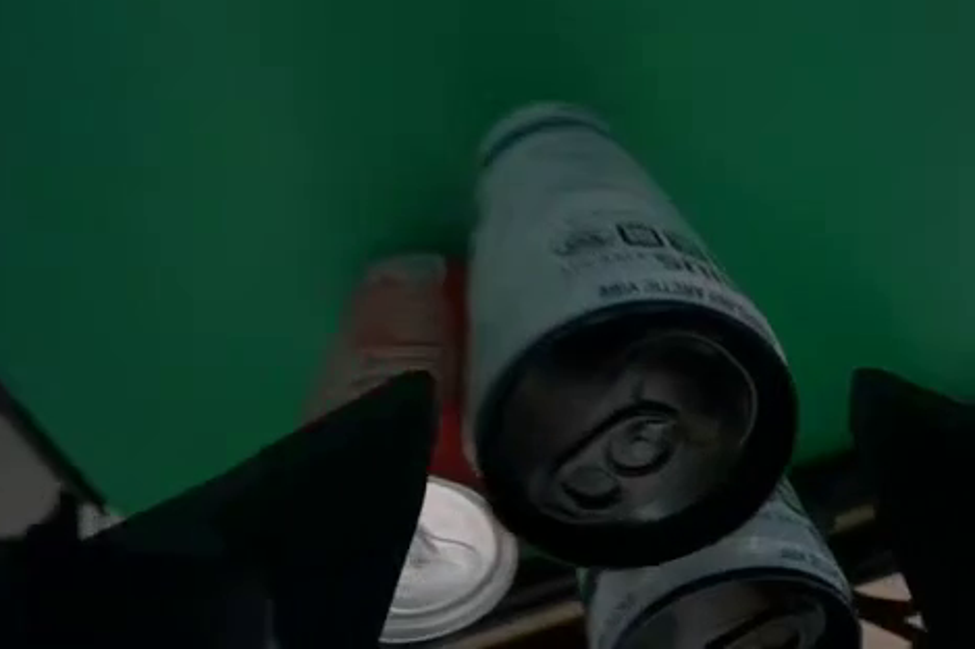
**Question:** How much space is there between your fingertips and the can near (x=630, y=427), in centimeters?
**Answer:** 0.6 centimeters

